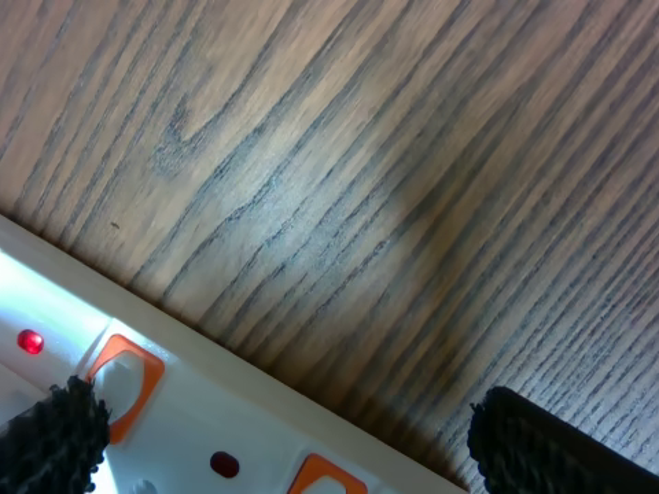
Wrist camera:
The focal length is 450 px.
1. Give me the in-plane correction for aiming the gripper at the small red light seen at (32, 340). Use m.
In the plane perpendicular to the gripper's axis, the tool must move to align with the small red light seen at (32, 340) by 0.063 metres to the left and 0.007 metres up.
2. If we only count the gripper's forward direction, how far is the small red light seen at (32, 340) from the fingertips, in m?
Measured along the approach axis, the fingertips are short of the small red light seen at (32, 340) by 0.014 metres.
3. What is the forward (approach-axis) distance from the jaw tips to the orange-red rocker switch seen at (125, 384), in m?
In the gripper's forward direction, the gap from the tips to the orange-red rocker switch seen at (125, 384) measures 0.008 metres.
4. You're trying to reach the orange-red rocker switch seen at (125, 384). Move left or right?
Measured against the claw, the orange-red rocker switch seen at (125, 384) lies left.
